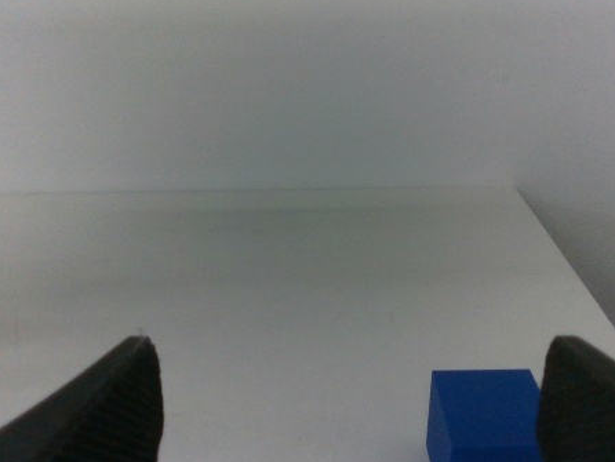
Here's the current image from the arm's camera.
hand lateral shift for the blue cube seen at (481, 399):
Right 7.0 cm
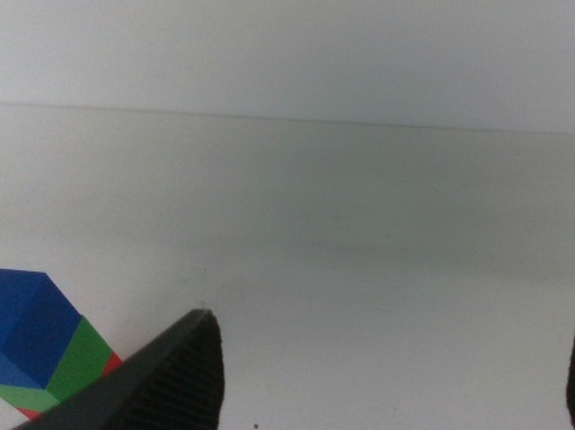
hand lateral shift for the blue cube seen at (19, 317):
Left 20.0 cm
